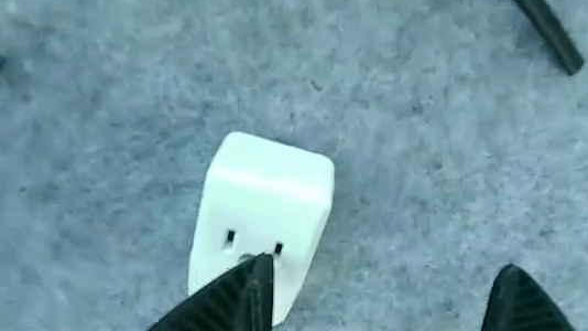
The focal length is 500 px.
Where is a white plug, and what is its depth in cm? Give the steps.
Position in the image: (269, 191)
Opposite edges: (200, 207), (316, 246)
Apparent size = sqrt((316 - 200)^2 + (246 - 207)^2) = 122 px
True size ≈ 3.3 cm
Depth = focal length * true size / apparent size = 500 * 3.3 / 122 = 13.5 cm
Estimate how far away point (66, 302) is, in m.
0.153
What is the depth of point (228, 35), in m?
0.120
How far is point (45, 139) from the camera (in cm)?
13.2
